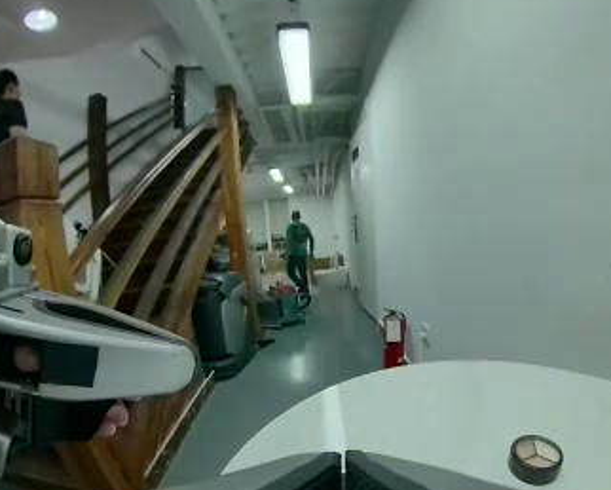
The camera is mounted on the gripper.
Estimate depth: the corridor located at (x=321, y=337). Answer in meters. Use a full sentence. Looking through the camera, the corridor located at (x=321, y=337) is about 2.56 m away.
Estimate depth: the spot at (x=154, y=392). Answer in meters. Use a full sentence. Looking through the camera, the spot at (x=154, y=392) is about 0.13 m away.
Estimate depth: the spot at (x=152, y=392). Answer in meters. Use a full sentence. Looking through the camera, the spot at (x=152, y=392) is about 0.12 m away.
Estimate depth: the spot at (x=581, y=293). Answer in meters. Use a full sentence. Looking through the camera, the spot at (x=581, y=293) is about 0.42 m away.
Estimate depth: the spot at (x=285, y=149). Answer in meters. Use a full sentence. Looking through the camera, the spot at (x=285, y=149) is about 4.20 m away.
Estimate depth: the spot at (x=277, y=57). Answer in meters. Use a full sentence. Looking through the camera, the spot at (x=277, y=57) is about 2.47 m away.
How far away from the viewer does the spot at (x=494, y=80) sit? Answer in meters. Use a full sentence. The distance between the lens and the spot at (x=494, y=80) is 0.71 m.
